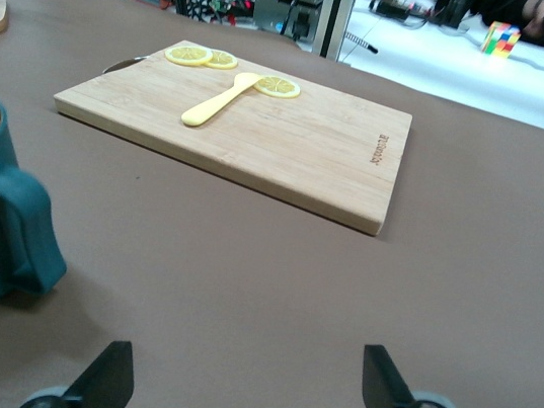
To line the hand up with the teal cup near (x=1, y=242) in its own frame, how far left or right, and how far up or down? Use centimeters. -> 13.0 cm to the left, then 4.6 cm up
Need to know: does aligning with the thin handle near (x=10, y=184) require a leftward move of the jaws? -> Yes
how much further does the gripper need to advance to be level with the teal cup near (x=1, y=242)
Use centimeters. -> 4.0 cm
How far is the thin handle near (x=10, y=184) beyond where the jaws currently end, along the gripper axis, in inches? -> 0.7 in
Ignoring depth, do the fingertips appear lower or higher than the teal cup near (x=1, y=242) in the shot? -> Lower
